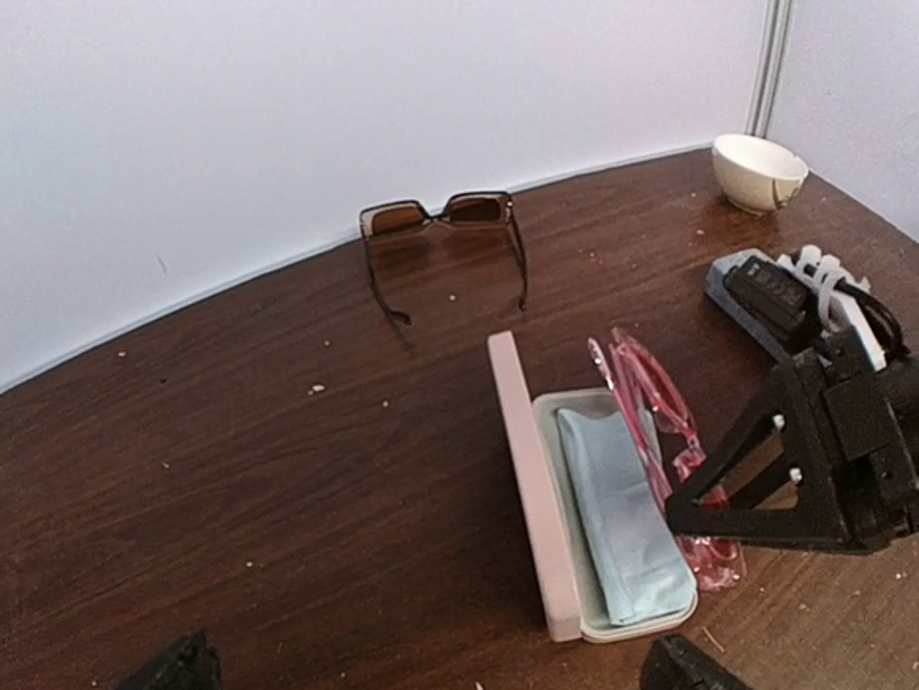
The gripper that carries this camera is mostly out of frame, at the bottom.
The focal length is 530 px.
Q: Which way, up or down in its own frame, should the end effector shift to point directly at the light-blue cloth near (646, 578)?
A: In the tool frame, the vertical direction toward the light-blue cloth near (646, 578) is down.
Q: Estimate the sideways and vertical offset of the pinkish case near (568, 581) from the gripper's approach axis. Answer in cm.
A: The in-plane displacement from the gripper axis to the pinkish case near (568, 581) amounts to 5.4 cm to the right and 6.1 cm down.
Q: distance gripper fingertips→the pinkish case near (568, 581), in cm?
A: From the end effector fingertips to the pinkish case it is 11.9 cm.
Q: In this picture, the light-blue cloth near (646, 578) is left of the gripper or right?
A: To reach the light-blue cloth near (646, 578), the hand has to go right.
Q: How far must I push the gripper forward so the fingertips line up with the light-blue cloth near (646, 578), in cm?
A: Ignoring sideways offset, the light-blue cloth near (646, 578) is ahead of the fingertips along the gripper's pointing direction by 13.7 cm.
